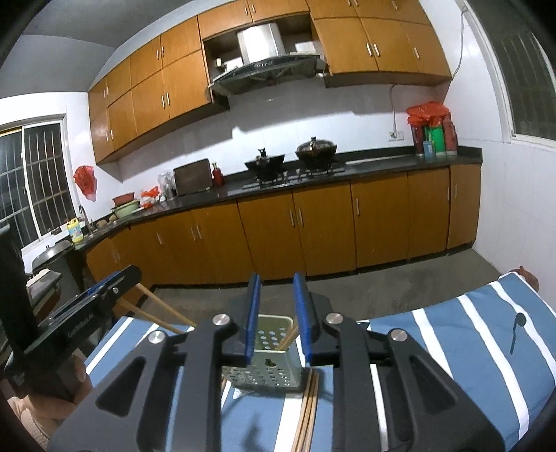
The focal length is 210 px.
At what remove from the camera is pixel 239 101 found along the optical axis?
1686mm

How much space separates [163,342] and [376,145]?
6.527 feet

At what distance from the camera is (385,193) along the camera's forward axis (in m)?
1.255

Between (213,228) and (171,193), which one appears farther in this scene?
(171,193)

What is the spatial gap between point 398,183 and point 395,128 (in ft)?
2.431

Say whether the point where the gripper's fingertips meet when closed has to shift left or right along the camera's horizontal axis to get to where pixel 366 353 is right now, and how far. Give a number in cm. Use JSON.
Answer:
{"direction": "right", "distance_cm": 3.0}

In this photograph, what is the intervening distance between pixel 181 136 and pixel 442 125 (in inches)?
96.50

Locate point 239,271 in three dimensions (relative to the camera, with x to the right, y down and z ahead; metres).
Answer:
(-0.288, 0.350, 1.627)

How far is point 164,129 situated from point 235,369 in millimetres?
2043

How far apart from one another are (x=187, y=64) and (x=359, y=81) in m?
1.434

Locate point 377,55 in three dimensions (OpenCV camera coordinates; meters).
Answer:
(0.747, -1.268, 1.066)

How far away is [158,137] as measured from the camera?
1.840 metres

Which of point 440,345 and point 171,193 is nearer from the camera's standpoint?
point 440,345

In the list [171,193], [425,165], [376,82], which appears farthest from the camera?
[171,193]

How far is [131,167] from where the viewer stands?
205.8 centimetres

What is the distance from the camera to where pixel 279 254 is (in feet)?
4.994

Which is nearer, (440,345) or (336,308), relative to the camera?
(440,345)

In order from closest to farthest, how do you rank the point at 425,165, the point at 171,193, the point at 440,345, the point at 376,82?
1. the point at 440,345
2. the point at 425,165
3. the point at 376,82
4. the point at 171,193

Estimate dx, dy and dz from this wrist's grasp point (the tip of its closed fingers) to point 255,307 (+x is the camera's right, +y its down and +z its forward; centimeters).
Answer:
(-1.1, -0.1, -3.9)

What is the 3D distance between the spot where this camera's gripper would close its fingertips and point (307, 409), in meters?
0.268

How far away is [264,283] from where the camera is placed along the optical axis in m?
1.688

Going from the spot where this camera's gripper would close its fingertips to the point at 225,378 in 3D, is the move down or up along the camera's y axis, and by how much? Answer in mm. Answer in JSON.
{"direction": "down", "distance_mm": 248}

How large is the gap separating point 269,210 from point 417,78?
169.3 cm

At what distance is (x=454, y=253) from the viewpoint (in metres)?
1.330

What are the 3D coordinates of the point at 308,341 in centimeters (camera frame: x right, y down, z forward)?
(1.1, 4.2, 6.9)

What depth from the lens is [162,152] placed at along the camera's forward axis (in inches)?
76.63

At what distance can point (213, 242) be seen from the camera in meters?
1.562
